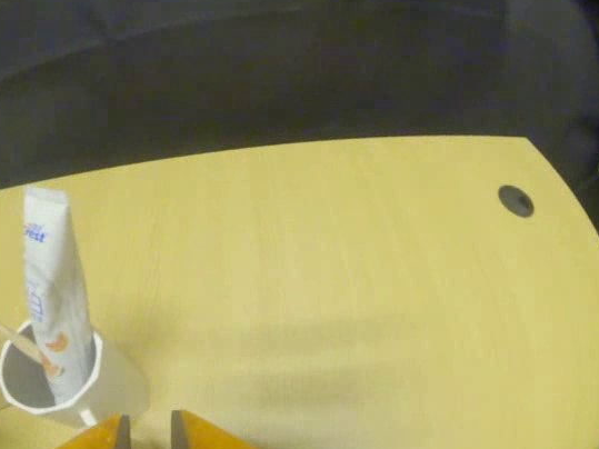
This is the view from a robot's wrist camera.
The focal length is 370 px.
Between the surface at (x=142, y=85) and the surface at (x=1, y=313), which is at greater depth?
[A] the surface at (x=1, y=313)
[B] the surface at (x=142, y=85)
[B]

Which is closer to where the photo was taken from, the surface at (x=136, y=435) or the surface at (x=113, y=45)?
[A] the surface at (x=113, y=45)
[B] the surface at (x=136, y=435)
[B]

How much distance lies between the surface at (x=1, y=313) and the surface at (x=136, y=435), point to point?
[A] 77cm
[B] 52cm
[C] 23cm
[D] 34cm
[C]

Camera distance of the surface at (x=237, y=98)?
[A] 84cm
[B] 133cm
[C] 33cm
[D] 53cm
[D]

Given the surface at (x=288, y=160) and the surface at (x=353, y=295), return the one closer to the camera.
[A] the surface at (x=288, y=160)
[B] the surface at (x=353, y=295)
[B]

